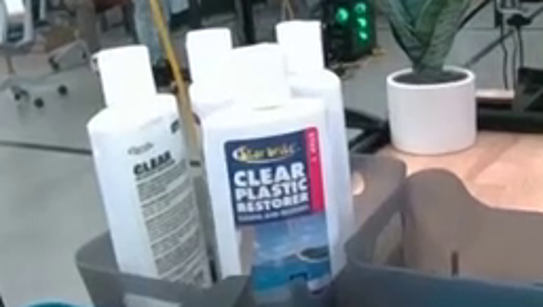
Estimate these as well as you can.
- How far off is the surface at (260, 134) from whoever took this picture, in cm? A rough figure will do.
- Looks like 34 centimeters.
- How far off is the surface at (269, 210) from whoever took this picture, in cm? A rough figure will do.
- Looks like 35 centimeters.
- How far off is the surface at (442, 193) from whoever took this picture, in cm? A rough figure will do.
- Looks like 44 centimeters.
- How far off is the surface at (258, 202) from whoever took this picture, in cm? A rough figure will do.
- Looks like 35 centimeters.
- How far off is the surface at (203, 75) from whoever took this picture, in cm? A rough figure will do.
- Looks like 41 centimeters.
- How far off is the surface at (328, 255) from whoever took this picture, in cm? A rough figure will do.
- Looks like 37 centimeters.
